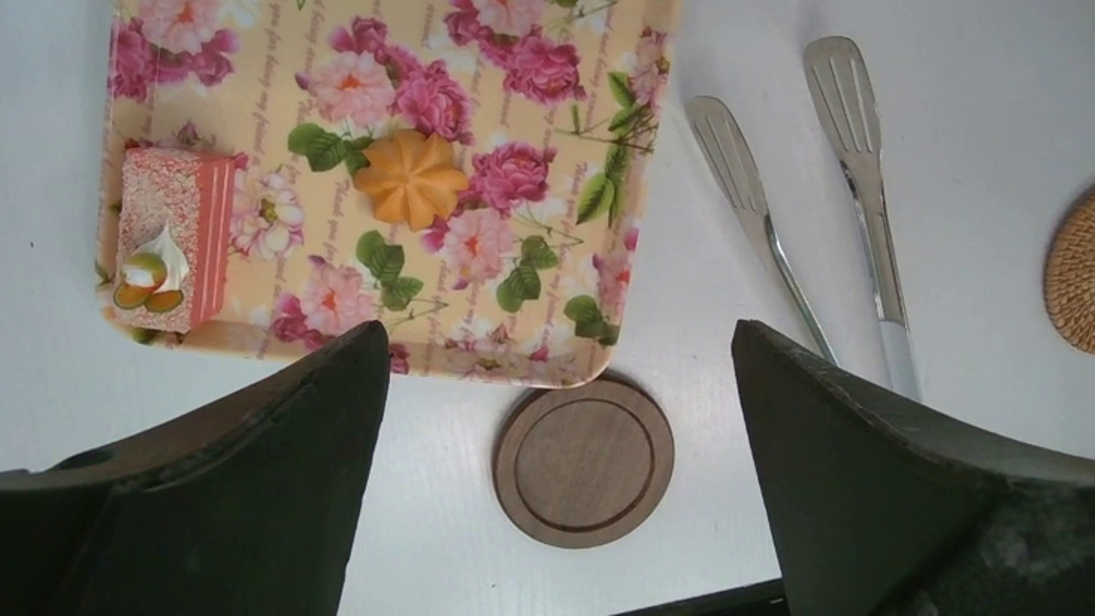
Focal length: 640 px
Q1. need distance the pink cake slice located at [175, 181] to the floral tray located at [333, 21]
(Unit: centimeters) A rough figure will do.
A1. about 9 centimeters

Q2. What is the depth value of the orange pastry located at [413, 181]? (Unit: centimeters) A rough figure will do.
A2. about 26 centimeters

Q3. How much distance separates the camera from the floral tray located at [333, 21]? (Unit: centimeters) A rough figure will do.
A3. about 26 centimeters

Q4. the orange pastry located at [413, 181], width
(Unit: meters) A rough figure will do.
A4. about 0.04 meters

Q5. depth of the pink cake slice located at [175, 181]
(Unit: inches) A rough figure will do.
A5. about 9 inches

